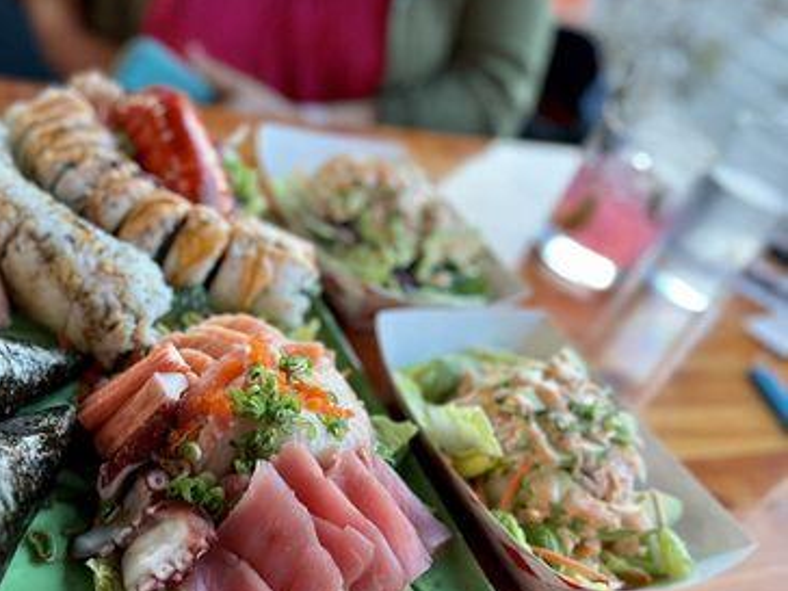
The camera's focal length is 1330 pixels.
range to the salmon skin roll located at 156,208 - 56 centimetres
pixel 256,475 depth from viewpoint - 45 centimetres
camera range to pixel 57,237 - 53 centimetres
